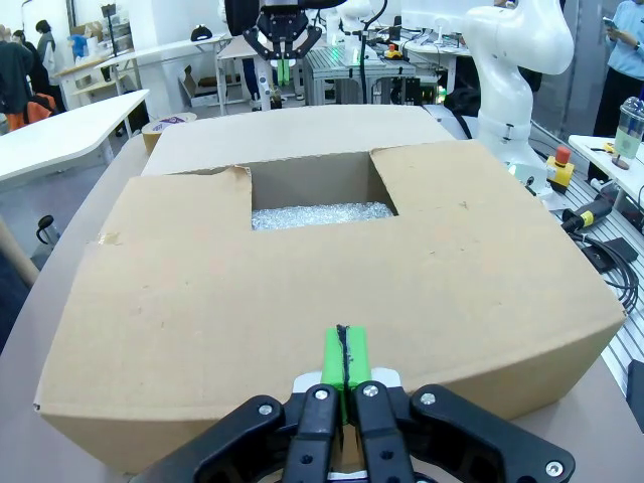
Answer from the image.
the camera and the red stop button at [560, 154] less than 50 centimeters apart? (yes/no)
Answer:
No.
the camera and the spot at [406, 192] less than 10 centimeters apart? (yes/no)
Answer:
No.
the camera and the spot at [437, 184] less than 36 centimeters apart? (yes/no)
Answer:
Yes.
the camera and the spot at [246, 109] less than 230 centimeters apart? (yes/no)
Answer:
No.
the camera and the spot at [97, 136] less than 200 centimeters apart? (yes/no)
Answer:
Yes.
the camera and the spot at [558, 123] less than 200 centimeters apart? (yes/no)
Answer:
No.
